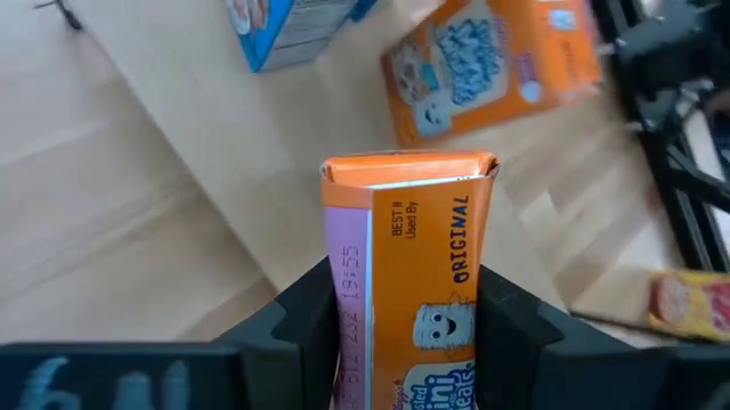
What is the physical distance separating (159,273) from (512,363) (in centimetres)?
22.8

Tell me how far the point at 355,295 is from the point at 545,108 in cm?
14.0

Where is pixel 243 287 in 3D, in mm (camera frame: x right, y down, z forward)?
(-85, 55, 255)

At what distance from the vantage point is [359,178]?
0.073 m

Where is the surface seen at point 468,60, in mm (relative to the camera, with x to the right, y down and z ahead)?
(54, -78, 195)

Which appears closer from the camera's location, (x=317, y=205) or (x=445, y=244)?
(x=445, y=244)

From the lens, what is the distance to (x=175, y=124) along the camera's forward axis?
202mm

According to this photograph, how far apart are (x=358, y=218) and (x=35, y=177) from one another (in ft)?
0.751

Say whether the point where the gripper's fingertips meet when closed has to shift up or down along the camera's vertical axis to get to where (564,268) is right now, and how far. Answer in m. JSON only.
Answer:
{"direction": "down", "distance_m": 0.049}

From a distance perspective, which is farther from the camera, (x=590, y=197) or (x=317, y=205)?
(x=590, y=197)

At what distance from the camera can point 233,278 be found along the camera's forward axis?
0.252 metres

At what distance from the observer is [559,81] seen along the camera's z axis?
6.30 inches

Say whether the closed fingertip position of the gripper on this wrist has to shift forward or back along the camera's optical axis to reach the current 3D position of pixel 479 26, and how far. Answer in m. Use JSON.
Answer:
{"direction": "forward", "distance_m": 0.073}

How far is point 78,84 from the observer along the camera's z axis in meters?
0.218

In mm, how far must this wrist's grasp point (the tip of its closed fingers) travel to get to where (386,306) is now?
34

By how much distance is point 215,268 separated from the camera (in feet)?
0.810

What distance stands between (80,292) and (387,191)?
228 millimetres

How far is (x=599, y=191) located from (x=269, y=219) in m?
0.410

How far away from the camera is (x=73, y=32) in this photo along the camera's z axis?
0.218 meters

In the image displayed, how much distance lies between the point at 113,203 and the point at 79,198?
0.017 m

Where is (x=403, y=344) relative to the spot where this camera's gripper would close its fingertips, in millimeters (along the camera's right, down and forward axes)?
(-2, 10, -31)

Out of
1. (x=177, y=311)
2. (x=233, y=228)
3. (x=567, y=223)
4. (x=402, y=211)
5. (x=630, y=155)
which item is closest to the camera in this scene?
(x=402, y=211)

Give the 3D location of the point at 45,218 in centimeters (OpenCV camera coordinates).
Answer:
(-18.3, 0.6, 20.7)

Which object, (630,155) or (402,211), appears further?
(630,155)

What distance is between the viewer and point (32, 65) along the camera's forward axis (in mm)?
208

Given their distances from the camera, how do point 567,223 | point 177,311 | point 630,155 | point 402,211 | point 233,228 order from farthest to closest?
point 630,155
point 567,223
point 177,311
point 233,228
point 402,211

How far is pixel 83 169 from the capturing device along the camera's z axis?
0.712ft
